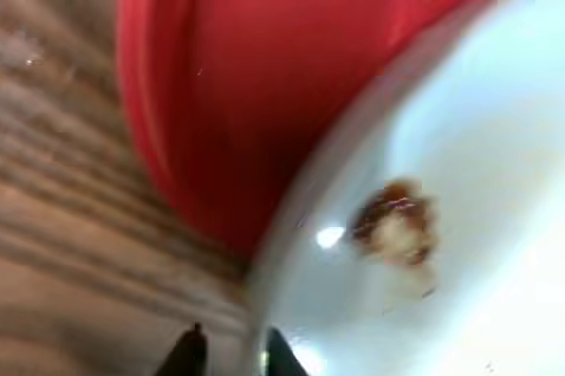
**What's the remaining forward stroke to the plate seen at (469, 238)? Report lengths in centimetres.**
roughly 3.7 centimetres

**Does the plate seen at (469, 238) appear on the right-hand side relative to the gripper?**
yes

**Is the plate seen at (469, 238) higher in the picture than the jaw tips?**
yes

